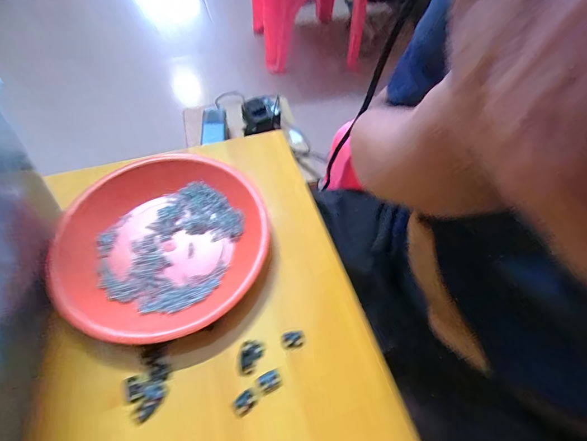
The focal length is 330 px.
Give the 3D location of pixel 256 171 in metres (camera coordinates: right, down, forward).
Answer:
(-0.048, -0.064, 0.432)

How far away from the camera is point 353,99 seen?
3.614 ft

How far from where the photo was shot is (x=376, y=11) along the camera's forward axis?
1.326m

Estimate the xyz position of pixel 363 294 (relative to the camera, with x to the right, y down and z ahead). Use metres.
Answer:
(0.078, 0.082, 0.367)

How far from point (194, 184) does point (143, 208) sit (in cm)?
6.0

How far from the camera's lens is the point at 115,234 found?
33.1 centimetres

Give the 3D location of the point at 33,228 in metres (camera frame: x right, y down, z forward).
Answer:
(-0.227, 0.007, 0.286)

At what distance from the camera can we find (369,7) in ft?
4.170

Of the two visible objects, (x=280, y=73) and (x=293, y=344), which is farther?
(x=280, y=73)

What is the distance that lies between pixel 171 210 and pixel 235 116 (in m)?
0.526

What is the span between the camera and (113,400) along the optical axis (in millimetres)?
257

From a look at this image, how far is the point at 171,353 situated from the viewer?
0.906ft

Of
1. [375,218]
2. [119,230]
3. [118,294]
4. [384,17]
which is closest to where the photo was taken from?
[118,294]

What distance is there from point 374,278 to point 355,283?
0.87 inches

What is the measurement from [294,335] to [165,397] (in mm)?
112

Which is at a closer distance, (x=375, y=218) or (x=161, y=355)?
(x=161, y=355)

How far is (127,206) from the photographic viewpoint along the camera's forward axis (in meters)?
0.345

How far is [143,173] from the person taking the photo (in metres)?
0.353

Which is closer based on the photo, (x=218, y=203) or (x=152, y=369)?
(x=152, y=369)

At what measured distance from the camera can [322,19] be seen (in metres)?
1.510

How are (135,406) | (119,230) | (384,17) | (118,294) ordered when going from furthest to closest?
(384,17)
(119,230)
(118,294)
(135,406)

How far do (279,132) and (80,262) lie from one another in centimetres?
26.5

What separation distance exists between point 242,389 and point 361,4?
1355mm
